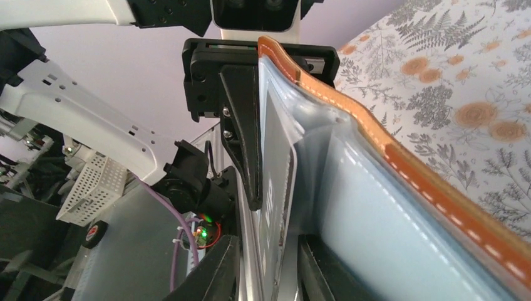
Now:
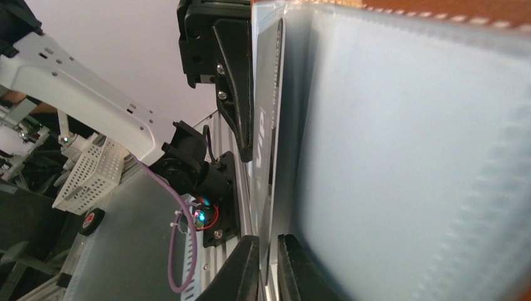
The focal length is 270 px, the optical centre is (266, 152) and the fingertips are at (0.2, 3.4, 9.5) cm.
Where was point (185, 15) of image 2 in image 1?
[190, 60]
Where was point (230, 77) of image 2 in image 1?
[236, 121]
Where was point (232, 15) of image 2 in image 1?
[238, 61]
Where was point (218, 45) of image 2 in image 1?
[224, 91]
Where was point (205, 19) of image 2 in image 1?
[210, 65]
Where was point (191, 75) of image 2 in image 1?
[196, 112]
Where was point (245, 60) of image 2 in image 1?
[252, 108]
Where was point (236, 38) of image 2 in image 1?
[242, 84]
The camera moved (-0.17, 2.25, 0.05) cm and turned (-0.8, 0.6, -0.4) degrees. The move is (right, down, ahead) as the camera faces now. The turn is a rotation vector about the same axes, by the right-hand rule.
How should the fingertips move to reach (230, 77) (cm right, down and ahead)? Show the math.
Same point in image 1: (236, 121)
Lens distortion: small
With the camera's turn undone = (236, 121) rotated by (0.8, -0.6, 0.4) degrees = (233, 117)
Disparity in y = 117 - 77 = 40 px
Pixels from centre = 117 - 152 = -35 px
Depth = (focal length * move down - pixels from centre * move ahead) / disparity = (270 * 2.25 - (-35) * 0.05) / 40 = (607.5 - (-1.75)) / 40 = 609.25 / 40 = 15.2 cm
Right of the camera = (x - centre x) * depth / focal length = (230 - 266) * 15.2 / 270 = -2.0 cm
Down from the camera = (y - centre y) * depth / focal length = (77 - 152) * 15.2 / 270 = -4.2 cm
From the fingertips = (right, down, depth) - fingertips = (-2.0, -4.2, 15.2) - (0.2, 3.4, 9.5) = (-2.2, -7.6, 5.7) cm
Between the fingers? no
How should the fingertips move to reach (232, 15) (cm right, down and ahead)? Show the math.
Same point in image 1: (238, 61)
Lens distortion: small
With the camera's turn undone = (238, 61) rotated by (0.8, -0.6, 0.4) degrees = (236, 56)
Disparity in y = 56 - 15 = 41 px
Pixels from centre = 56 - 152 = -96 px
Depth = (focal length * move down - pixels from centre * move ahead) / disparity = (270 * 2.25 - (-96) * 0.05) / 41 = (607.5 - (-4.8)) / 41 = 612.3 / 41 = 14.9 cm
Right of the camera = (x - centre x) * depth / focal length = (232 - 266) * 14.9 / 270 = -1.9 cm
Down from the camera = (y - centre y) * depth / focal length = (15 - 152) * 14.9 / 270 = -7.6 cm
From the fingertips = (right, down, depth) - fingertips = (-1.9, -7.6, 14.9) - (0.2, 3.4, 9.5) = (-2.1, -11.0, 5.4) cm
Between the fingers? no
